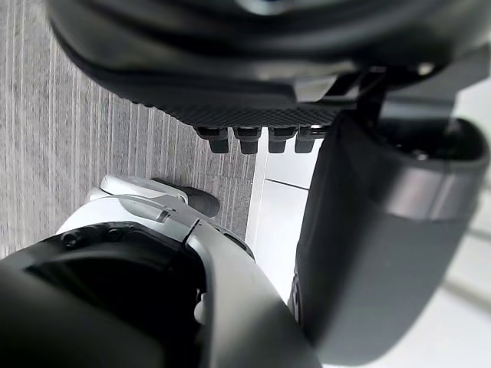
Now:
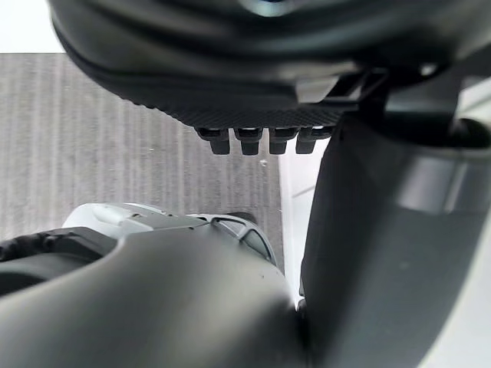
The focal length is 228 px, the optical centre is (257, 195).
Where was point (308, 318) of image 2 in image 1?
on the gripper
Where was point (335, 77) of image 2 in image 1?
on the gripper
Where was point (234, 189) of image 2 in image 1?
[207, 152]
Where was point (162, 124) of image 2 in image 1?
hidden
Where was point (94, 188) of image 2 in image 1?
[44, 129]
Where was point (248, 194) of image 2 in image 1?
[220, 159]
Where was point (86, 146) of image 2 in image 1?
[32, 75]
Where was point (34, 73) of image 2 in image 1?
out of view
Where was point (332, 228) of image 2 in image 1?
on the gripper
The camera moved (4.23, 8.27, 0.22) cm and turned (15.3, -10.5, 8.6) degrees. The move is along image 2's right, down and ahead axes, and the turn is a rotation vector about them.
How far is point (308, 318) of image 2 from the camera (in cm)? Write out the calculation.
In image 1: it moves with the camera, so can't triangulate
Depth by eye ≈ 8.0 cm
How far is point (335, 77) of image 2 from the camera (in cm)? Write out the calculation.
In image 1: it moves with the camera, so can't triangulate
Depth by eye ≈ 5.1 cm
